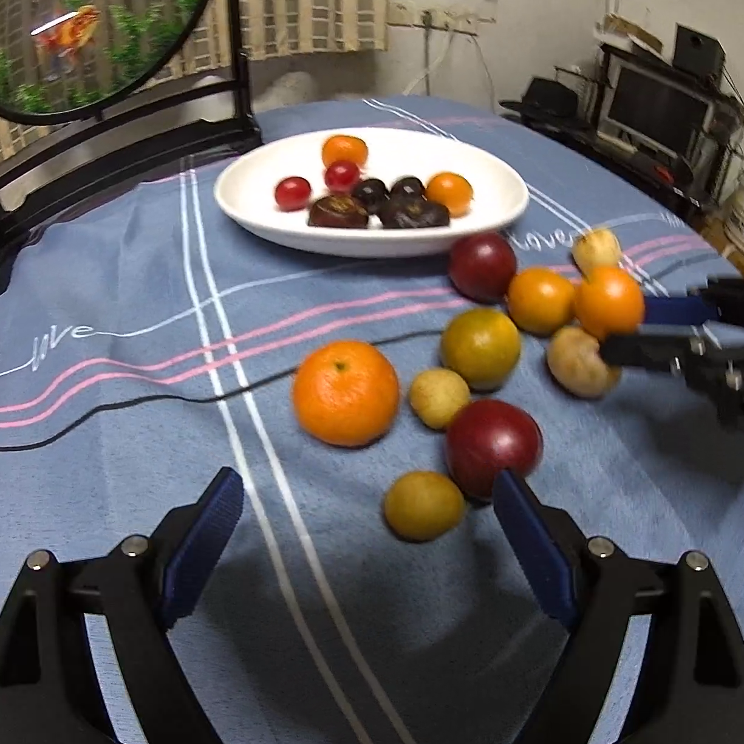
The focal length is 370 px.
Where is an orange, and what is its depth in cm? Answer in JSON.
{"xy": [344, 386], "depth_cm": 14.0}
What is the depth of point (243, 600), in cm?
11.2
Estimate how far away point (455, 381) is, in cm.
15.4
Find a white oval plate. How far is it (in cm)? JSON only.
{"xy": [398, 153], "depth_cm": 34.2}
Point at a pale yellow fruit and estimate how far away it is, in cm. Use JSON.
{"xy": [577, 367], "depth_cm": 15.4}
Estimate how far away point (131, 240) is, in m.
0.26
